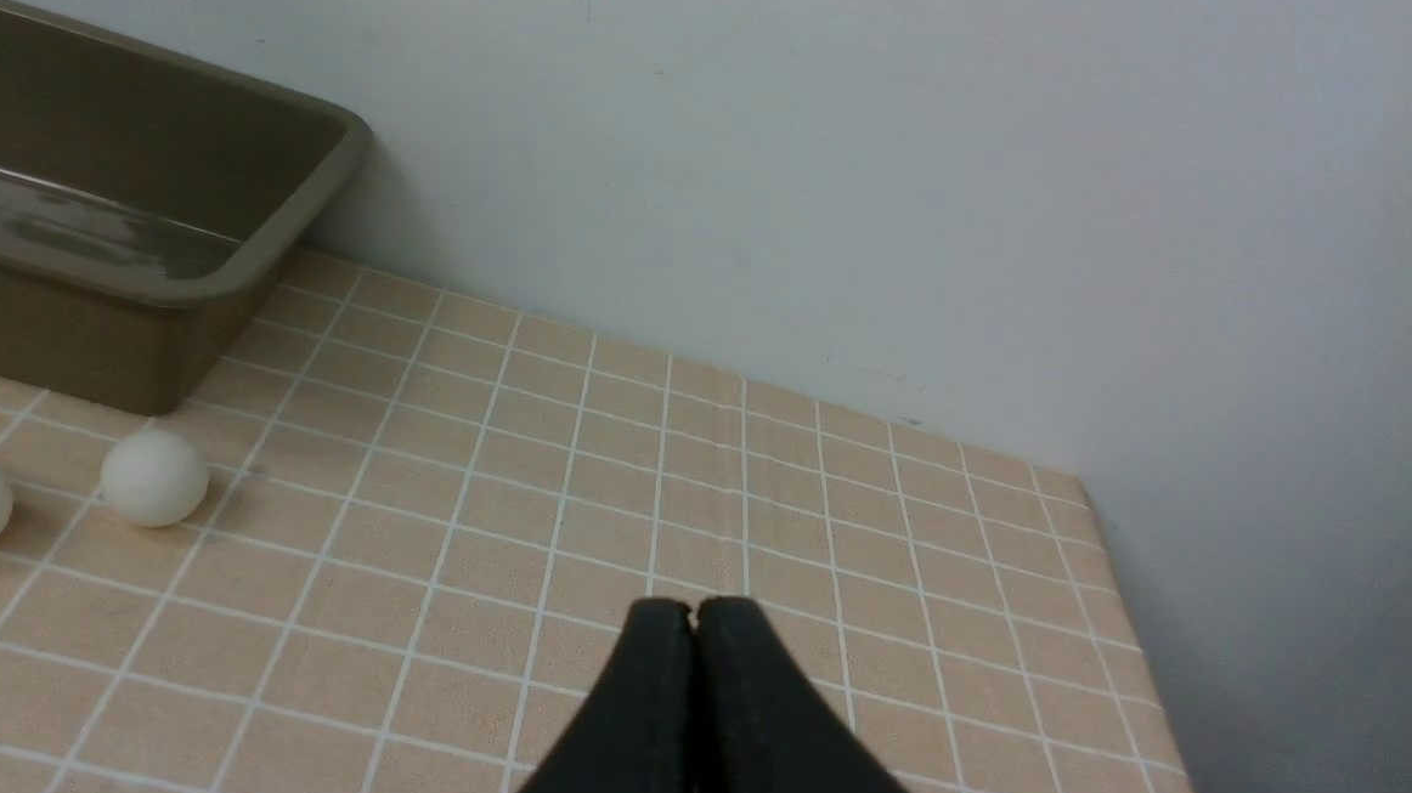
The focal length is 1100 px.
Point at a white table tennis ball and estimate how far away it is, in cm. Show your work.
Position in the image: (156, 466)
Endpoints: (119, 442), (189, 513)
Size in pixels = sqrt((189 - 119)^2 + (513 - 442)^2) = 100 px
Physical size: about 3.9 cm
Distance from the camera = focal length * physical size / size in pixels = 1100 * 3.9 / 100 = 42.9 cm
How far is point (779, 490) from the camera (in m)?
0.605
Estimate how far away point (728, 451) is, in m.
0.622
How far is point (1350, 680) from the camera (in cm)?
77.6
